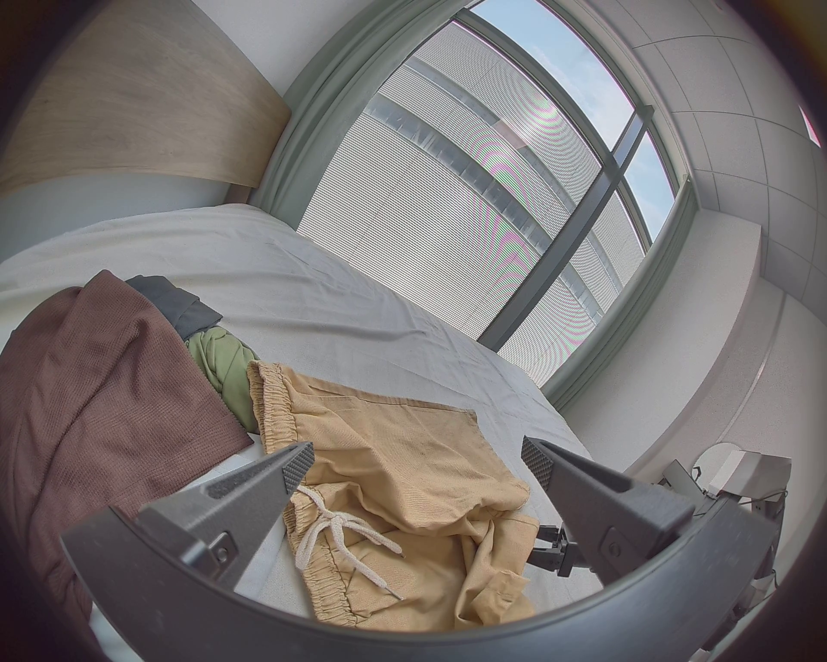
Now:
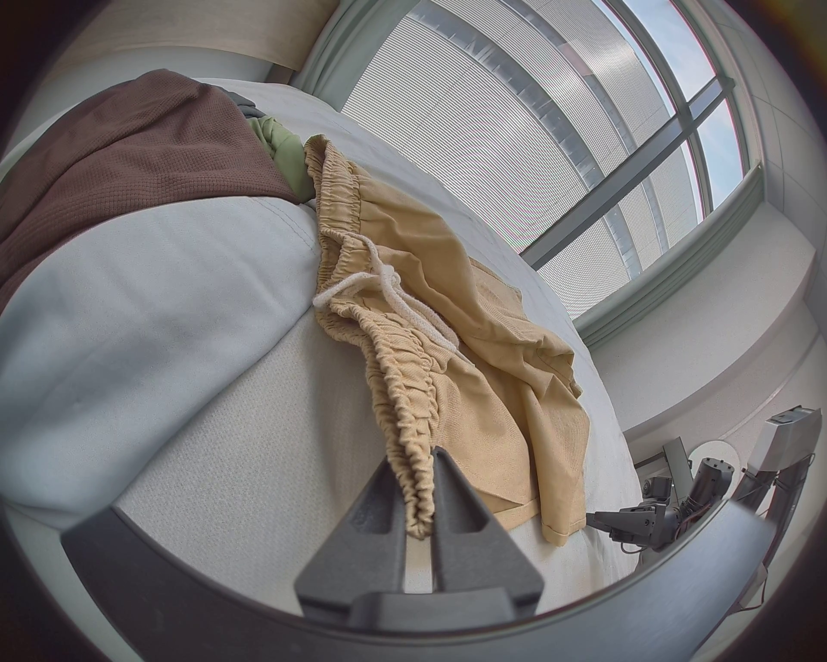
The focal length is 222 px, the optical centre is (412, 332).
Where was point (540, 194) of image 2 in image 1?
[492, 274]
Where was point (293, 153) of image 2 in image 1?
[238, 386]
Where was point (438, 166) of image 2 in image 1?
[394, 267]
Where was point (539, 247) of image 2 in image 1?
[503, 319]
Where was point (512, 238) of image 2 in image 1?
[474, 320]
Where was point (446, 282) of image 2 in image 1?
[382, 501]
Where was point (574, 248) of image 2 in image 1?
[533, 315]
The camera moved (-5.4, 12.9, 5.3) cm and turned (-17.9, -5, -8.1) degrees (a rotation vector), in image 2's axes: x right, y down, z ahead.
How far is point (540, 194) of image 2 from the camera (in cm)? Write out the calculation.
Same point in image 1: (492, 274)
Lens distortion: too large to triangulate
Depth ≈ 97.8 cm
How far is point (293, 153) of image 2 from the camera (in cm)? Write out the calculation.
Same point in image 1: (238, 386)
Lens distortion: too large to triangulate
Depth ≈ 15.0 cm
